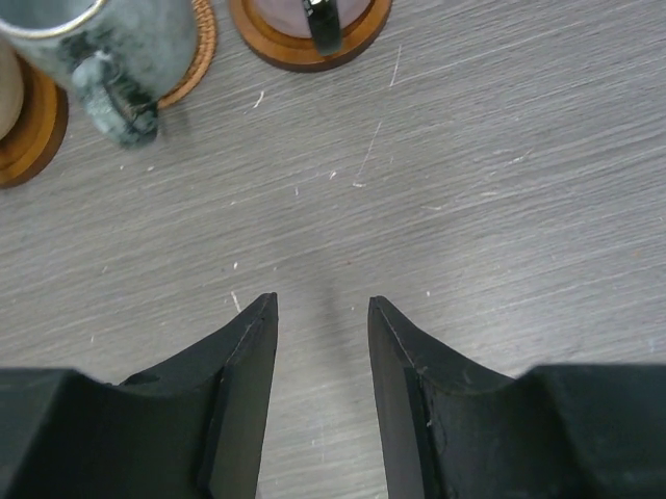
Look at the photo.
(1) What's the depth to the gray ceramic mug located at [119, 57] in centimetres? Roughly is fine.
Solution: The camera is 21 centimeters from the gray ceramic mug located at [119, 57].
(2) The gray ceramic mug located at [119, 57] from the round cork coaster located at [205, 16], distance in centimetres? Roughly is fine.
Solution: Close to 9 centimeters.
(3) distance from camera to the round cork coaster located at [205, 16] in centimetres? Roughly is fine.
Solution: Roughly 27 centimeters.
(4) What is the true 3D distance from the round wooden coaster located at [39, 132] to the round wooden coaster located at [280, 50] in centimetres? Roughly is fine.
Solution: Estimated: 18 centimeters.
